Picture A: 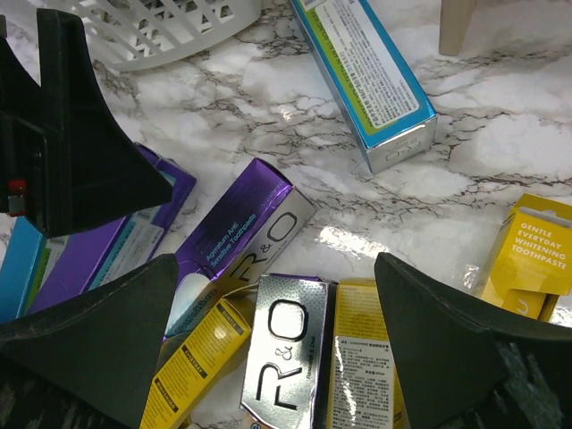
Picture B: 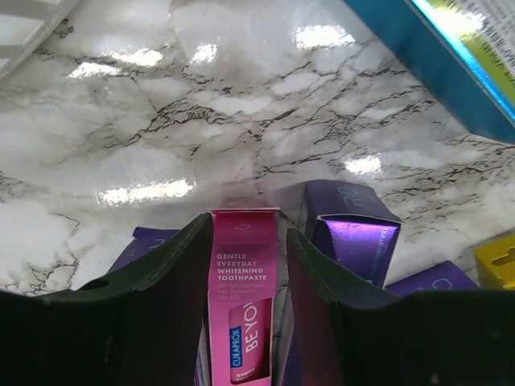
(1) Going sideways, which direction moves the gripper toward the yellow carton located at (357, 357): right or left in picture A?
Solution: Right.
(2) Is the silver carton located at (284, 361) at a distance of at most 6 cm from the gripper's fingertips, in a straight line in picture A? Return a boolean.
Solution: False
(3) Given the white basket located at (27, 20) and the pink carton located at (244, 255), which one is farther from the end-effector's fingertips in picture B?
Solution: The white basket.
